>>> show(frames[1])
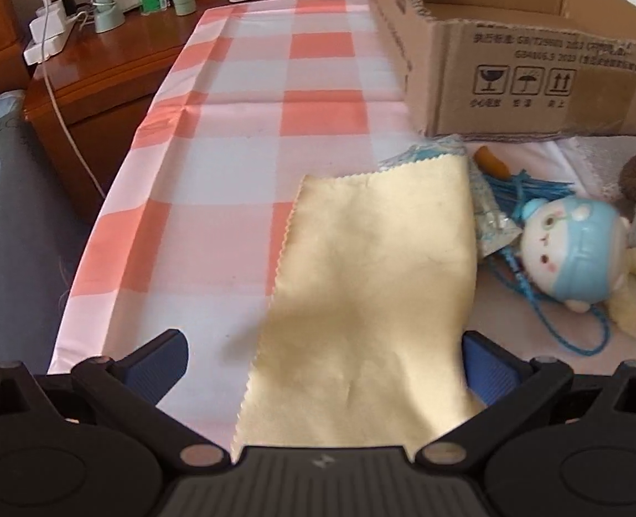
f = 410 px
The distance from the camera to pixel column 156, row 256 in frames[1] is 192 mm.
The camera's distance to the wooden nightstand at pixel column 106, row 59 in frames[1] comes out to 488 mm.
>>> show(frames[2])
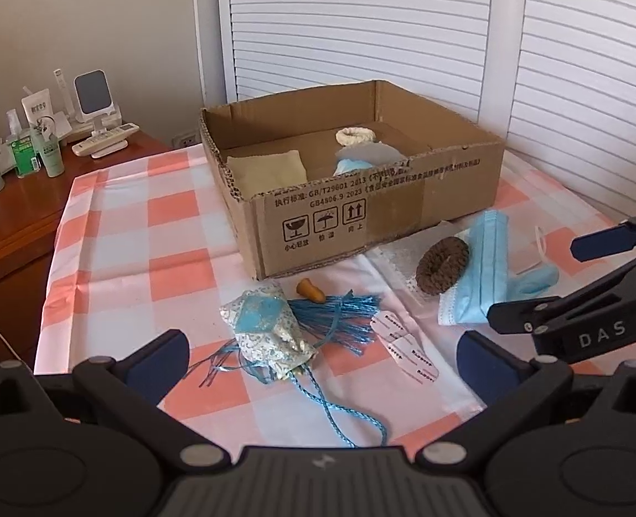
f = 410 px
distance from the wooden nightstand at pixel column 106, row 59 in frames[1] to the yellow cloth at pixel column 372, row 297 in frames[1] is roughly 552 mm
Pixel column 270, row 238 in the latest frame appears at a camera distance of 304 mm.
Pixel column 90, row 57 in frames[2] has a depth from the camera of 790 mm.
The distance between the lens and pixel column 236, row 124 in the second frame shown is 490 mm.
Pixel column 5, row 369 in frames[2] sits 75 mm from the camera.
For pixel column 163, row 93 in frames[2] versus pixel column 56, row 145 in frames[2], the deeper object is pixel column 163, row 93 in frames[2].
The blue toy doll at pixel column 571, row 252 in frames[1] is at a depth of 138 mm.
